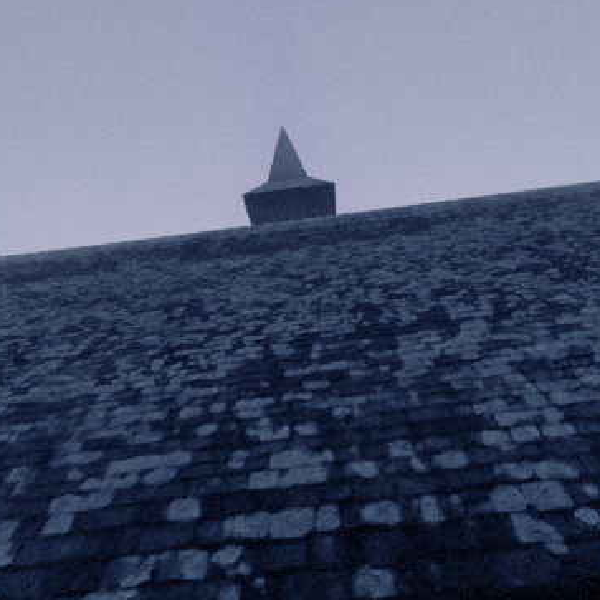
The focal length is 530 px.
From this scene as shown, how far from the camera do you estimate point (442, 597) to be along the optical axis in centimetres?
446

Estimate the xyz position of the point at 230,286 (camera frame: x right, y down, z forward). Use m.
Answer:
(-1.33, -0.31, 10.21)

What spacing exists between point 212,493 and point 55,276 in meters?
8.19

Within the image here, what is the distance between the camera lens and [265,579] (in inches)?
189

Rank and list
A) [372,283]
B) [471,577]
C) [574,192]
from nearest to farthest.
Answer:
[471,577] → [372,283] → [574,192]

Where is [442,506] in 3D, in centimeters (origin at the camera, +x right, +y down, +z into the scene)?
(129, 183, 518)

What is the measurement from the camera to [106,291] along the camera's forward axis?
10851 millimetres

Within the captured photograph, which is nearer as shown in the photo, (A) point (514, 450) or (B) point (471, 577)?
(B) point (471, 577)

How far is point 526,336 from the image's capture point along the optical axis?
7274 mm

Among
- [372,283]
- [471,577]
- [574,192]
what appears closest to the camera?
[471,577]

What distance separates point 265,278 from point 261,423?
4294 mm

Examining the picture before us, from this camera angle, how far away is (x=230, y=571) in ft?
16.1

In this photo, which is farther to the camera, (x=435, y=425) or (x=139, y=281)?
(x=139, y=281)

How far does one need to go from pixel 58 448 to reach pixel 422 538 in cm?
427

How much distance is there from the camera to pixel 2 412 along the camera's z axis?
744 centimetres

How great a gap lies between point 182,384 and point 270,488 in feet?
7.76

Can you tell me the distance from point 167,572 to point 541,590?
3.02m

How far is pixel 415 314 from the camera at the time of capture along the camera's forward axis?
8.22 meters

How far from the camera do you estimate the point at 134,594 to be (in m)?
4.83

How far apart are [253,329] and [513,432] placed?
4.12 meters

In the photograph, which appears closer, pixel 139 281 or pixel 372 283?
pixel 372 283

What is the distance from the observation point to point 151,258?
39.8 feet

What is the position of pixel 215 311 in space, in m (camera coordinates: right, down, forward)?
(-1.47, 0.14, 9.33)
